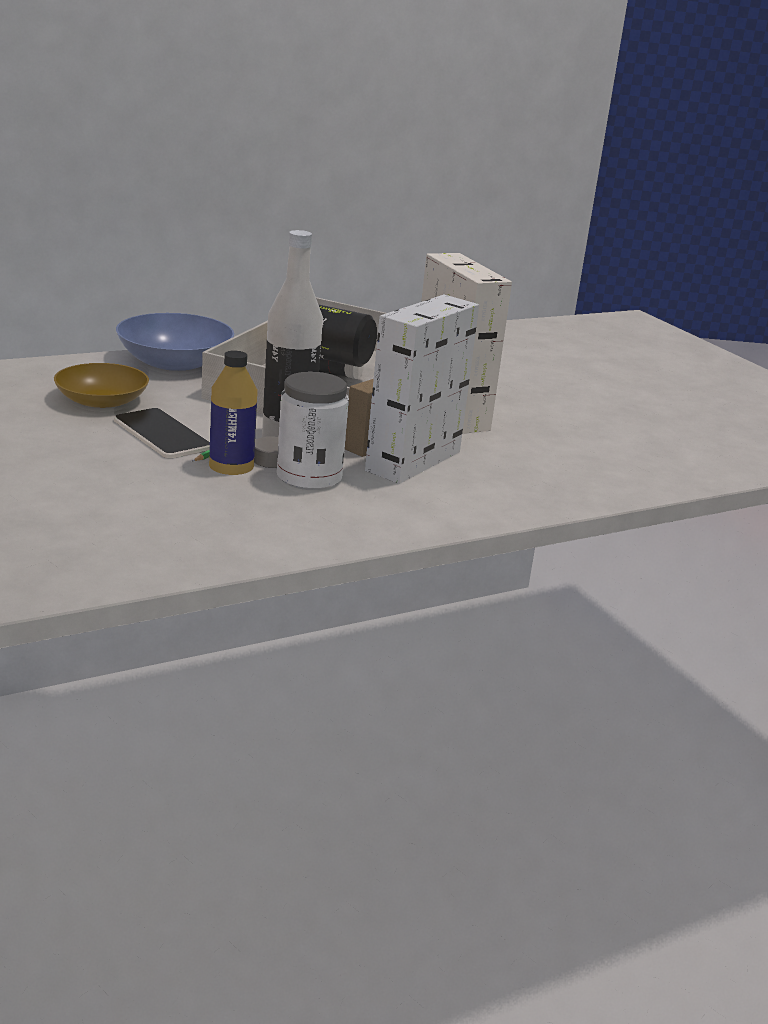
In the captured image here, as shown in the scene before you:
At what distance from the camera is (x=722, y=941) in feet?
6.638

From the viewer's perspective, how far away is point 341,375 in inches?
77.85

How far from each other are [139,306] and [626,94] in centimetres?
317.2

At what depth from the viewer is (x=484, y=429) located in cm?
182.9

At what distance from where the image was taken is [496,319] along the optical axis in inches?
68.87

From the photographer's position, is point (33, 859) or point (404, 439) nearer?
point (404, 439)

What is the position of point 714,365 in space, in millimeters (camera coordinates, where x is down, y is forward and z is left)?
(-275, 2235, -620)

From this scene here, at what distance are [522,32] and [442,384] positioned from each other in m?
1.081

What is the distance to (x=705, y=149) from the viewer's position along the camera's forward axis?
15.919 feet

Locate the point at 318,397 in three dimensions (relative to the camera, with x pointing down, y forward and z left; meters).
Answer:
(-0.147, 1.526, 0.084)

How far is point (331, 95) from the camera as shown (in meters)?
2.228

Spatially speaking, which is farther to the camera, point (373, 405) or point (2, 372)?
point (2, 372)

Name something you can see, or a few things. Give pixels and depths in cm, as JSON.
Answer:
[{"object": "phone", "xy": [162, 433], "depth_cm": 168.9}, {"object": "bowl", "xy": [101, 384], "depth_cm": 183.7}]

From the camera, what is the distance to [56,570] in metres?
1.338

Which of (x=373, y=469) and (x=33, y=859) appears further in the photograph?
(x=33, y=859)

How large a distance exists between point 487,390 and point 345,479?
304mm

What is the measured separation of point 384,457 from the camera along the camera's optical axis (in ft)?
5.348

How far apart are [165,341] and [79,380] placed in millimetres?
240
